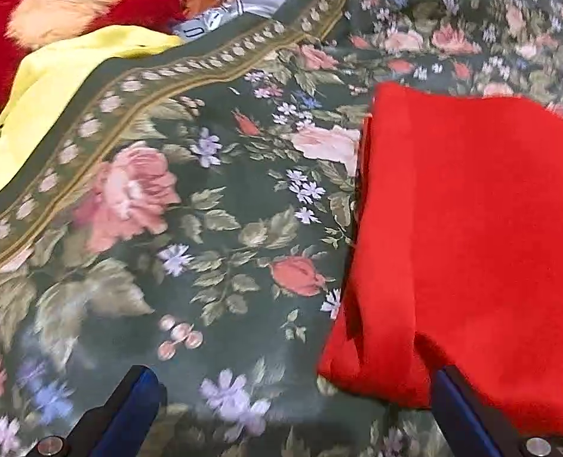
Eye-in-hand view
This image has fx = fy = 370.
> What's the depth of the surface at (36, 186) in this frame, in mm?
I'd say 160 mm.
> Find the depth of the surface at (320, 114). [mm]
275 mm from the camera.
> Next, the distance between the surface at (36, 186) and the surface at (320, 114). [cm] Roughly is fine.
That's roughly 21 cm.
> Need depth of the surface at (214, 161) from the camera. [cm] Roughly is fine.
About 20 cm.
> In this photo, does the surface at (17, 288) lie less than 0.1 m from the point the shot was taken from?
no
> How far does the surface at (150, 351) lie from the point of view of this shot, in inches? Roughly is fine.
Roughly 5 in.
